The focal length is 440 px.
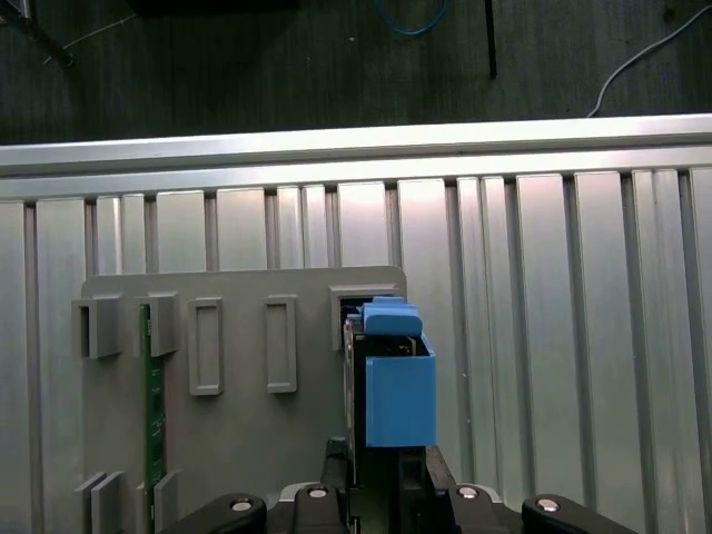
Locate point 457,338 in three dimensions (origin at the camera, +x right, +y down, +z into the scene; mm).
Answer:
(68, 44, 296)

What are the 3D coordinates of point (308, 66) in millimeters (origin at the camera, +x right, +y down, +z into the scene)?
(-125, -546, 1157)

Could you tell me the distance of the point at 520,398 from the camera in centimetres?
29.5

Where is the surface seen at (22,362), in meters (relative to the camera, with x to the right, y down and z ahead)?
(-0.219, 0.059, 0.287)

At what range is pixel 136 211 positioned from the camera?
0.292 meters

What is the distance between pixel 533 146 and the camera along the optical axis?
30.2 cm

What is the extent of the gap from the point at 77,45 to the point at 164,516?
4.301 feet

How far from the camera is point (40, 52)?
114.1 cm

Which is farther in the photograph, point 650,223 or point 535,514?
point 650,223

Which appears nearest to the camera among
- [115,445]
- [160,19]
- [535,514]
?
[535,514]

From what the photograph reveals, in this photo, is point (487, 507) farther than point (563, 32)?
No

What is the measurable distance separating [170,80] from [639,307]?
120.8cm

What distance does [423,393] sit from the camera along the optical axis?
124 mm

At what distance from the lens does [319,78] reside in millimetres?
1156

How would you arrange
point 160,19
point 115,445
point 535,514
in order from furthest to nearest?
point 160,19, point 115,445, point 535,514

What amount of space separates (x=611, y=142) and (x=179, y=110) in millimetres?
1107

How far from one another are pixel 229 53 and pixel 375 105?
0.408m

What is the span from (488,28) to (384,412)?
125.4 cm

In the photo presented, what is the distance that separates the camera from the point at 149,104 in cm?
114.2

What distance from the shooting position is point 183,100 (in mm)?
1144

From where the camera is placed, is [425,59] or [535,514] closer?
[535,514]

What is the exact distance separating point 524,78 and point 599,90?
0.206 meters

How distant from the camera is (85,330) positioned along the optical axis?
0.861ft
